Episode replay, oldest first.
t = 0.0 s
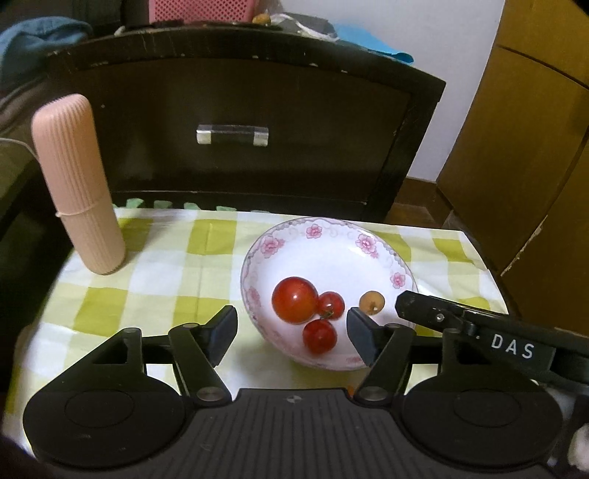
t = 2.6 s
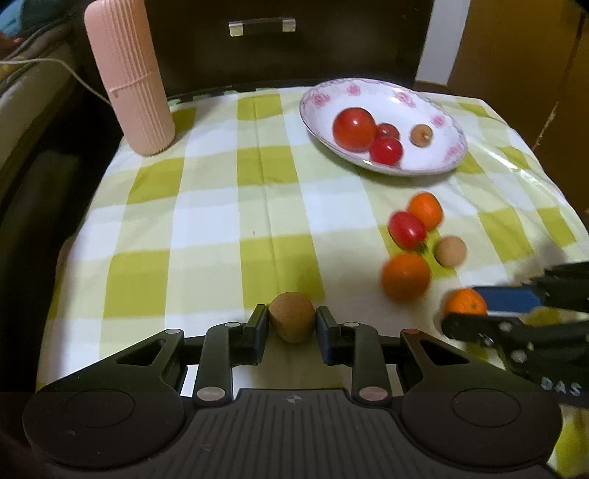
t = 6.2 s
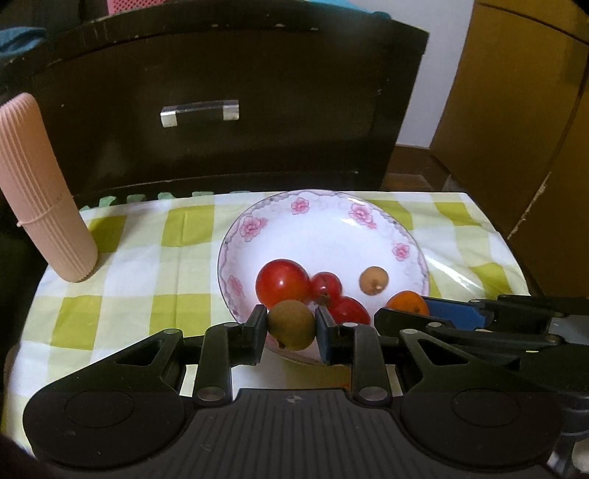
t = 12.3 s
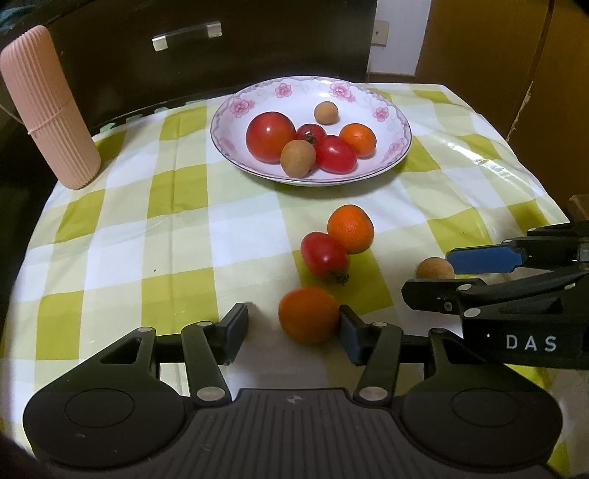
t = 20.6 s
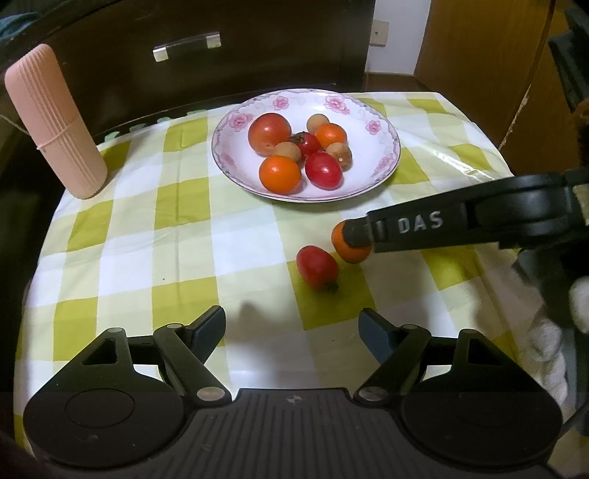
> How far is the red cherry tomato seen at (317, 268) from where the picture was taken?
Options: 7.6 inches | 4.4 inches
7.6 inches
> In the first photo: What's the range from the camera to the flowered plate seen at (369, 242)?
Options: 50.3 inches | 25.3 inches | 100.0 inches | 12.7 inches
12.7 inches
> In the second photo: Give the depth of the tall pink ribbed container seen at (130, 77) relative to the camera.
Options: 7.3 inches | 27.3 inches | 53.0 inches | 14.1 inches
7.3 inches
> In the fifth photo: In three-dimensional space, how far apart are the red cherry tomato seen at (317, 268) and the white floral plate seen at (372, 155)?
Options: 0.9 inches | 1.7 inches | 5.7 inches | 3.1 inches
5.7 inches
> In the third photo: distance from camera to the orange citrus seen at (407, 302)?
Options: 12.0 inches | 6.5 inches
6.5 inches
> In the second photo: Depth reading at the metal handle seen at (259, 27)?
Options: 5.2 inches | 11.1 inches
11.1 inches
